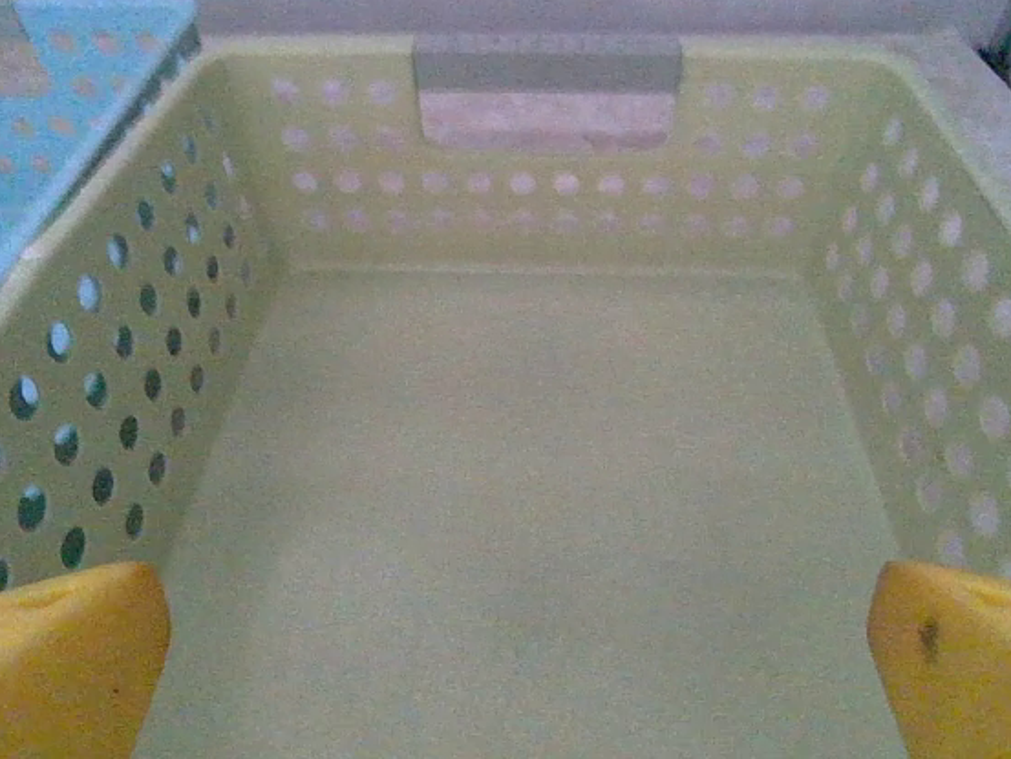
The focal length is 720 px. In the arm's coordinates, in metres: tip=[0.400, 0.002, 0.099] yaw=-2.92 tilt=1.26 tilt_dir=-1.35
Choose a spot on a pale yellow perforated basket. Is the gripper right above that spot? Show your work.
Pale yellow perforated basket: at (505, 452)
Where the gripper would land: below the picture
Gap right in the picture ≈ -0.005 m
Gap up in the picture ≈ 0.083 m
Picture right, in the arm's axes = (cos(yaw), sin(yaw)) = (cos(-2.92), sin(-2.92)) = (-0.976, -0.220)
Picture up, in the arm's axes = (-sin(yaw), cos(yaw)) = (0.220, -0.976)
Move = gap right × picture right + gap up × picture up = -0.005 × (-0.976, -0.220) + 0.083 × (0.220, -0.976) = (0.023, -0.080) m
Target = tip + move = (0.400, 0.002) + (0.023, -0.080) = (0.423, -0.078) m
Distance to move = √(0.023² + (-0.080)²) = 0.083 m
Lined up (within 0.02 m)? 0.083 ≥ 0.02, so no
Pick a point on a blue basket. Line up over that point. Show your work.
Blue basket: at (10, 156)
Where the gripper would land: below the picture
Gap right in the picture ≈ -0.197 m
Gap up in the picture ≈ 0.206 m
Picture right, in the arm's axes = (cos(yaw), sin(yaw)) = (cos(-2.92), sin(-2.92)) = (-0.976, -0.220)
Picture up, in the arm's axes = (-sin(yaw), cos(yaw)) = (0.220, -0.976)
Move = gap right × picture right + gap up × picture up = -0.197 × (-0.976, -0.220) + 0.206 × (0.220, -0.976) = (0.238, -0.158) m
Target = tip + move = (0.400, 0.002) + (0.238, -0.158) = (0.638, -0.156) m
Distance to move = √(0.238² + (-0.158)²) = 0.286 m
Lined up to begin with (within 0.02 m)? 0.286 ≥ 0.02, so no
